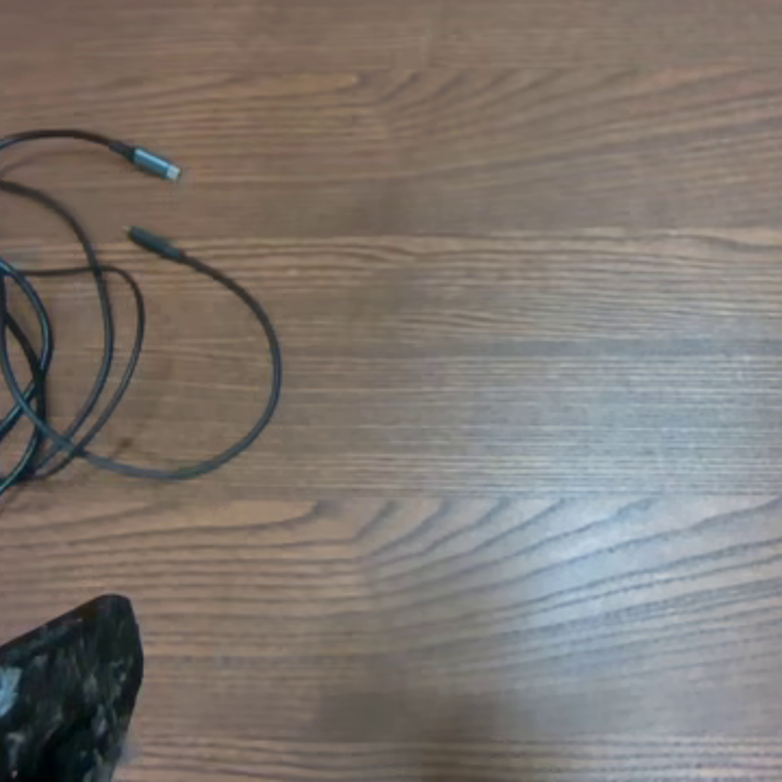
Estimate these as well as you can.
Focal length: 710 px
L/R offset from the gripper to the silver-tipped plug at x=155, y=164: 21.2 cm to the left
the silver-tipped plug at x=155, y=164 along-axis offset from the fingertips: 38.5 cm
